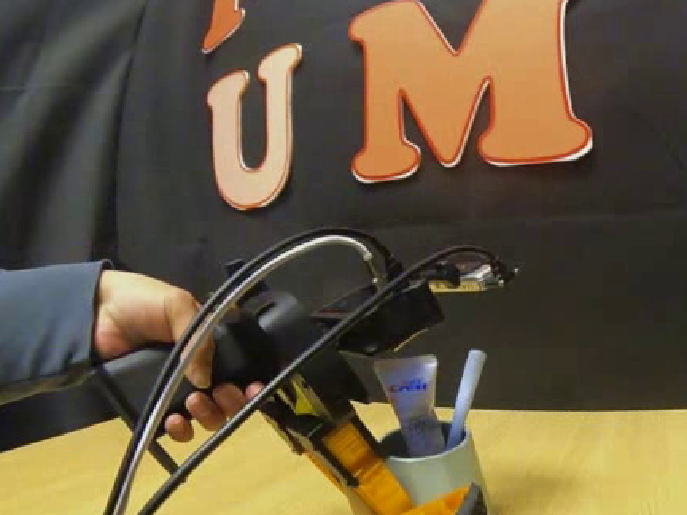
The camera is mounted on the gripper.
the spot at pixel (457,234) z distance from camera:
697 millimeters
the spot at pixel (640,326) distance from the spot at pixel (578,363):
105 millimeters
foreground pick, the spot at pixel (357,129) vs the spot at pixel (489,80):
the spot at pixel (489,80)
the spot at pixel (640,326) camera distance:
551 millimeters
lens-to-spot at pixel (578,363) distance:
610 millimeters
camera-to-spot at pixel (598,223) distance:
566 millimeters
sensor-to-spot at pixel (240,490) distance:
531 millimeters
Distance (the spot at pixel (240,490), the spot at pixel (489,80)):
651 millimeters
